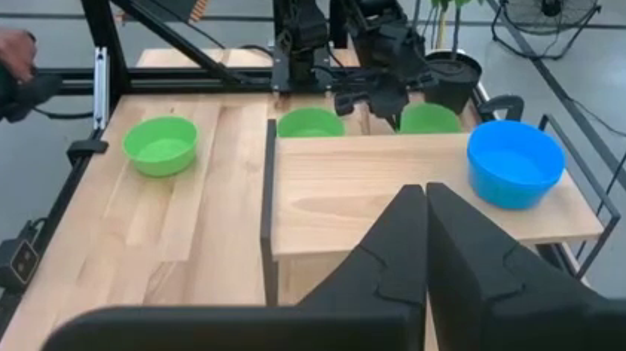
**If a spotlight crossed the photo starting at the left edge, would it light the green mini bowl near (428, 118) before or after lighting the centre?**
after

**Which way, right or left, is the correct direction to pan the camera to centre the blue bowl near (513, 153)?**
right

